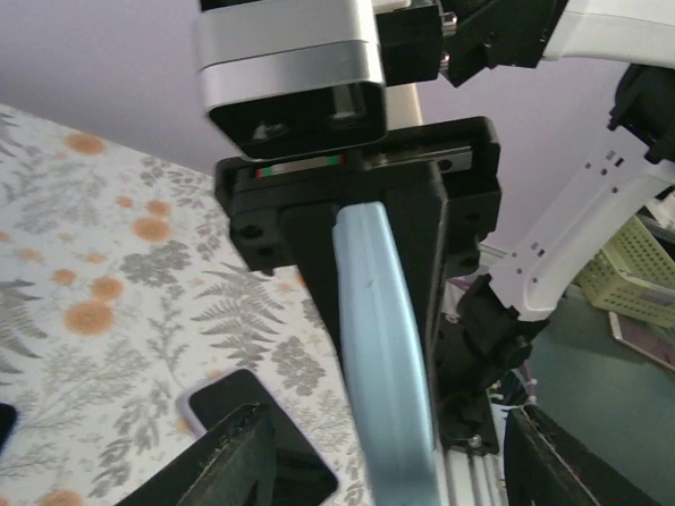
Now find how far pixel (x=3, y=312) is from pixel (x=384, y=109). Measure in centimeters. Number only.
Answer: 45.3
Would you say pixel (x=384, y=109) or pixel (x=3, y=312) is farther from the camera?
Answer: pixel (x=3, y=312)
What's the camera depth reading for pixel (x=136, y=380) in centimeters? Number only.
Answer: 45.2
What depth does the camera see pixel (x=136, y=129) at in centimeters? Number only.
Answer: 73.6
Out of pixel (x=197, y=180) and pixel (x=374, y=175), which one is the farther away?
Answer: pixel (x=197, y=180)
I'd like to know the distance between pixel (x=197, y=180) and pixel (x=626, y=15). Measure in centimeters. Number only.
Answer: 56.3
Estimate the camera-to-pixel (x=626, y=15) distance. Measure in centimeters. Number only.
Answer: 25.8
